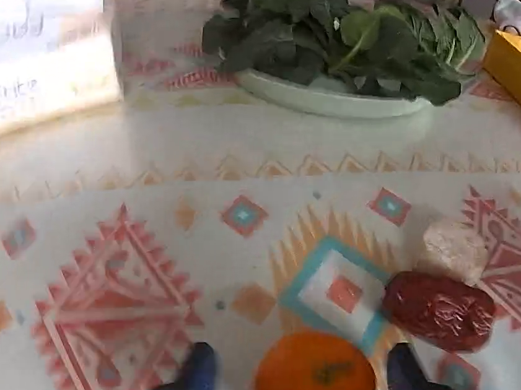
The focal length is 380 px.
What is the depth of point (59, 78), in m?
0.182
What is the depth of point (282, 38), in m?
0.201
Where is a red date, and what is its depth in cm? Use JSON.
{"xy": [442, 310], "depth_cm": 12.6}
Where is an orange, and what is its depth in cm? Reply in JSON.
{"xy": [315, 382], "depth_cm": 9.7}
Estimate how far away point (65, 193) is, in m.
0.167
